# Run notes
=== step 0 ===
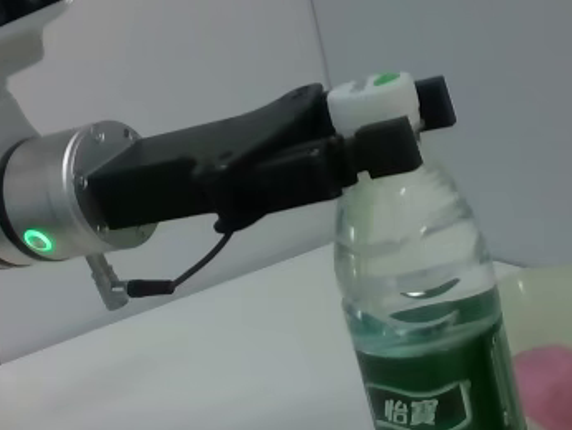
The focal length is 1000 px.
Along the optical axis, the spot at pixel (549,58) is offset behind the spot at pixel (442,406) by 30.9 cm.
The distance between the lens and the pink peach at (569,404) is 46.4 cm.
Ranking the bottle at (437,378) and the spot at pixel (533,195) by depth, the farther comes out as the spot at pixel (533,195).
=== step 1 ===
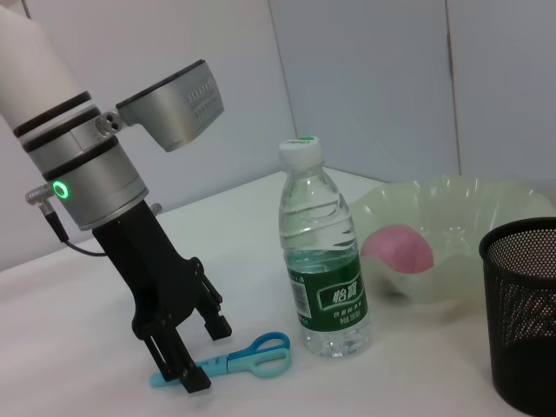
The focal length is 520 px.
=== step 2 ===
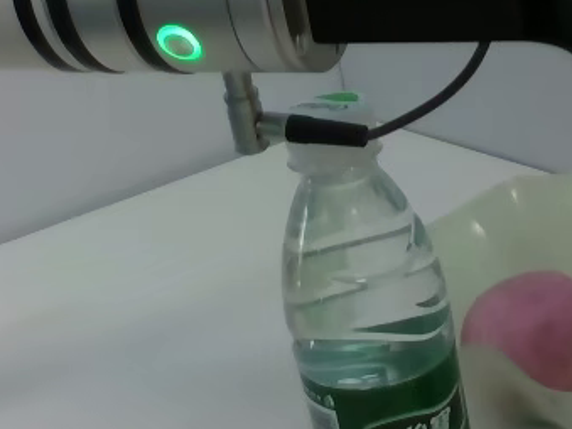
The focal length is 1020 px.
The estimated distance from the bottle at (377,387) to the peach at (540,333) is 10.3 cm.
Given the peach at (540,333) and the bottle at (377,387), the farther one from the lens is the peach.
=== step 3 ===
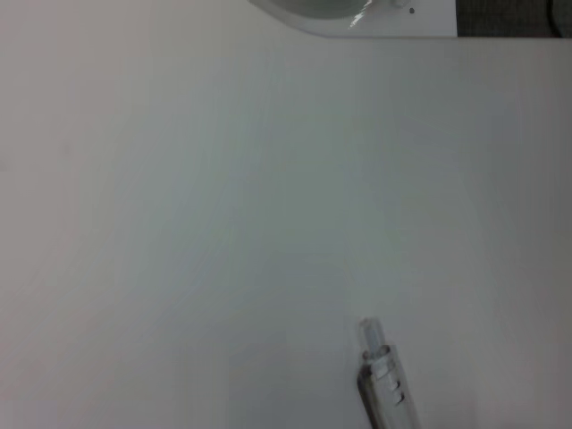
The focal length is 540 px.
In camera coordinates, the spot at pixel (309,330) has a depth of 20.0 cm.
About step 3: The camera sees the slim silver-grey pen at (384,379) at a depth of 19.5 cm.
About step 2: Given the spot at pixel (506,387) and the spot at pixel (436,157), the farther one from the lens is the spot at pixel (436,157).
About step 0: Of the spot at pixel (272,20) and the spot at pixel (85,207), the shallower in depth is the spot at pixel (85,207).
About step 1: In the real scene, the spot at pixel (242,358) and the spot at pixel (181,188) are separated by 51.0 cm, point to point.
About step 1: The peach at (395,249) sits 47.1 cm from the camera.
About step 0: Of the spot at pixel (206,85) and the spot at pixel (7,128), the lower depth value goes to the spot at pixel (7,128).
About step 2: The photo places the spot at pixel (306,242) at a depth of 35.6 cm.
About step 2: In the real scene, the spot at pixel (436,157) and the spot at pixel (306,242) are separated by 45.8 cm, point to point.
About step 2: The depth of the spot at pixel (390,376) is 35.5 cm.
